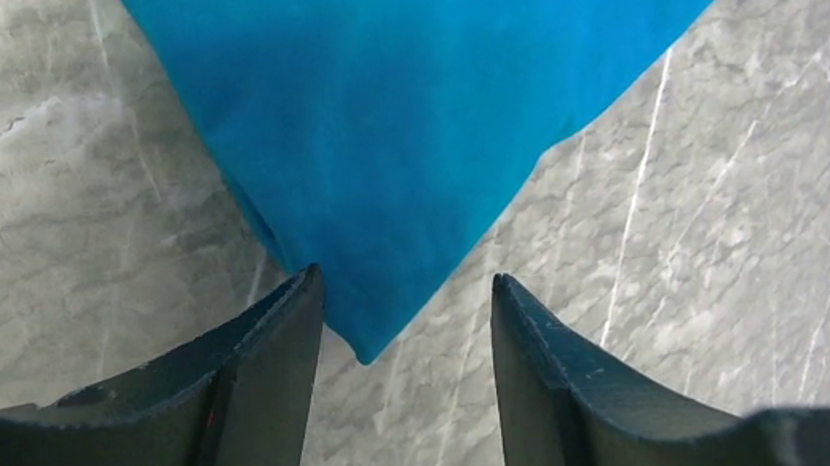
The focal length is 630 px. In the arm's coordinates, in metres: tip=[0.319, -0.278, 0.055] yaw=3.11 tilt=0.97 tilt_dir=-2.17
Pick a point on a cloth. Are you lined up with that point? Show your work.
Cloth: at (385, 11)
Spot straight below the gripper: (360, 271)
Offset right in the picture: about 0.010 m
Offset up in the picture: about 0.068 m
Picture right, in the arm's axes = (cos(yaw), sin(yaw)) = (cos(3.11), sin(3.11)) = (-1.000, 0.032)
Picture up, in the arm's axes = (-sin(yaw), cos(yaw)) = (-0.032, -1.000)
Move = offset right * picture right + offset up * picture up = 0.010 * (-1.000, 0.032) + 0.068 * (-0.032, -1.000) = (-0.012, -0.068) m
Target = tip + move = (0.319, -0.278) + (-0.012, -0.068) = (0.307, -0.346) m
Length of the move = sqrt((-0.012)^2 + (-0.068)^2) = 0.069 m
Lined up (within 0.02 m)? 0.069 >= 0.02, so no
